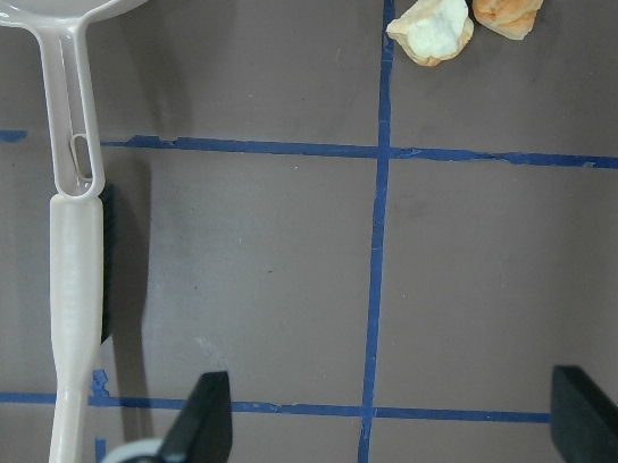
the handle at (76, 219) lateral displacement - 0.220 m left
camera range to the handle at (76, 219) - 0.404 m
